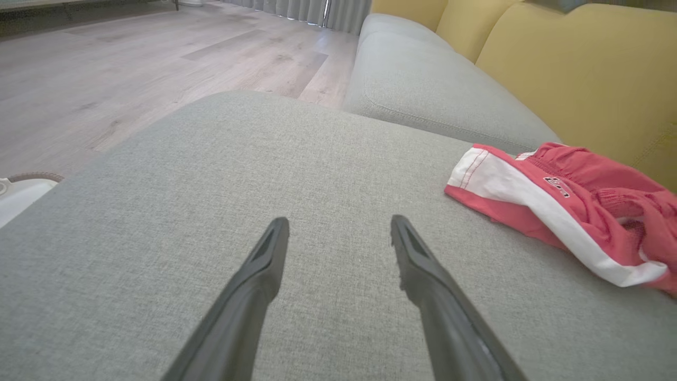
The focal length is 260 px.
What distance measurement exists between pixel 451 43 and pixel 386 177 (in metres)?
2.033

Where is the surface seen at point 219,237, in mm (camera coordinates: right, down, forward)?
(-82, 24, 179)

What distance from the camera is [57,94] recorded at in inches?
36.56

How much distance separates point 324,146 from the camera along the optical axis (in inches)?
11.45

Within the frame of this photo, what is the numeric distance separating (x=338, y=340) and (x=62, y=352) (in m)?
0.140

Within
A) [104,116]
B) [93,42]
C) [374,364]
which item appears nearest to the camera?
[374,364]

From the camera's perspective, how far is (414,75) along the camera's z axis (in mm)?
691

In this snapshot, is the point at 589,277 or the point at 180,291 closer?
the point at 180,291

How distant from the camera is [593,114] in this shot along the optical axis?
61.3cm

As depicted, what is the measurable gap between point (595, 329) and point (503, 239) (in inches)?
3.42

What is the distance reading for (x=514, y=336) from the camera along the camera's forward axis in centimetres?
16.4

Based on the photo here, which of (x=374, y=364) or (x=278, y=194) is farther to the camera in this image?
(x=278, y=194)

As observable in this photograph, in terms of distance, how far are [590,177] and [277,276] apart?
340 millimetres

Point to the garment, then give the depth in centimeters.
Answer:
[560, 211], 20.3 centimeters

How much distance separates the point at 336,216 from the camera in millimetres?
211

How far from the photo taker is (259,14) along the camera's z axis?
9.858 feet

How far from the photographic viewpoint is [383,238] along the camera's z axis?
0.202 meters

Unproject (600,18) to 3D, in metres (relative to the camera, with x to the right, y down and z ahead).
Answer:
(0.752, -0.527, 0.683)
